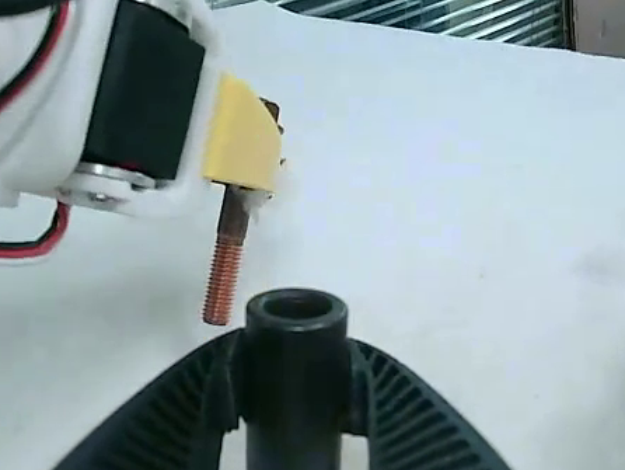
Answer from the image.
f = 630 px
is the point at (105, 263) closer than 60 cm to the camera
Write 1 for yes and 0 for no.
1
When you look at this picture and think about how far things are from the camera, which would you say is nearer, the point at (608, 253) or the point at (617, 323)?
point at (617, 323)
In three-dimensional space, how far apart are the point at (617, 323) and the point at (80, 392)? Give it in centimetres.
18.0
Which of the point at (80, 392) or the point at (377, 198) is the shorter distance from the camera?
point at (80, 392)
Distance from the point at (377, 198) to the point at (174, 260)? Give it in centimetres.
9.8
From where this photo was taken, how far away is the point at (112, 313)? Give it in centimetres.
24.8
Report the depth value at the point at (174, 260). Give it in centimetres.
27.5
